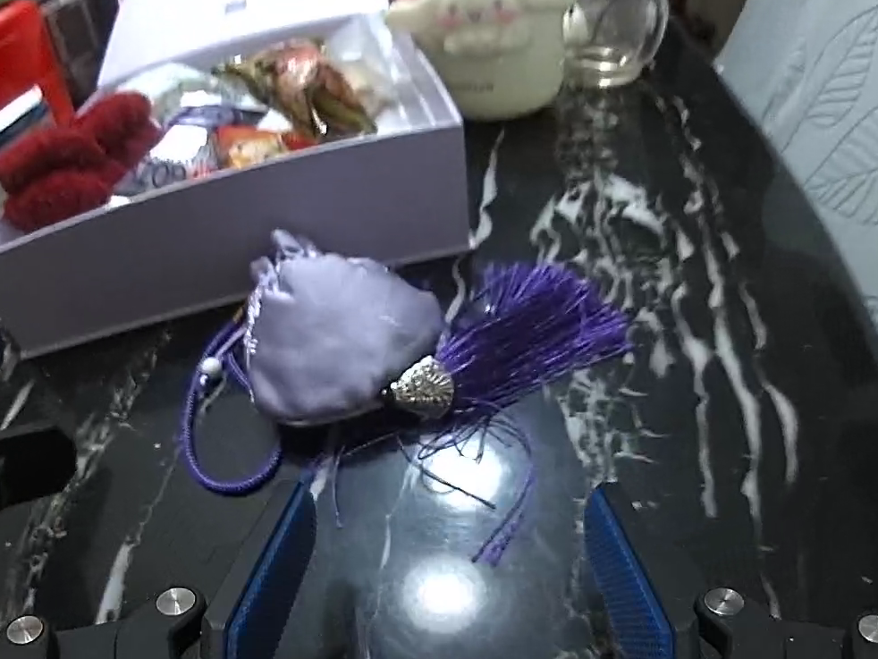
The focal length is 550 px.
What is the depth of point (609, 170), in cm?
26.9
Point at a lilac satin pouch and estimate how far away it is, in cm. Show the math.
Pixel: (334, 325)
Edge pixels: (307, 425), (360, 259)
Apparent span = √((360 - 307)² + (425 - 259)²) = 174 px
Physical span ≈ 5.4 cm
Distance = focal length × physical span / apparent span = 550 × 5.4 / 174 = 17.1 cm
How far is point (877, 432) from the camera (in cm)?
15.1
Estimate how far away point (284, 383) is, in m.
0.158
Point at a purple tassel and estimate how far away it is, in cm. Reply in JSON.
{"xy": [533, 325], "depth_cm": 18.7}
